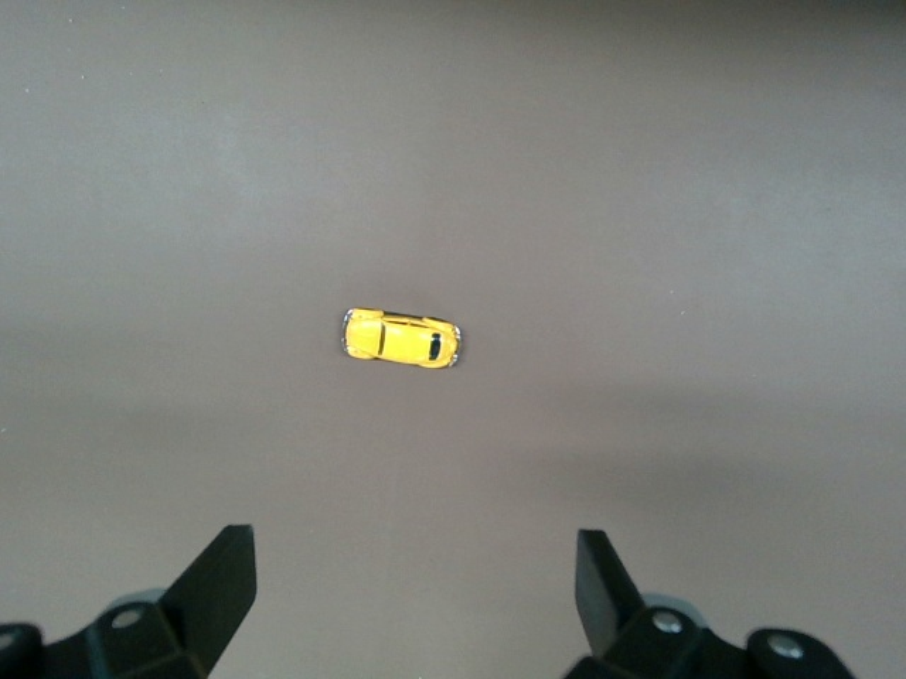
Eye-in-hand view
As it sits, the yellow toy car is 1.4 inches tall.
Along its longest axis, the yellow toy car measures 4.3 inches.
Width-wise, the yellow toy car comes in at 1.7 inches.
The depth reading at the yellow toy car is 20.0 inches.
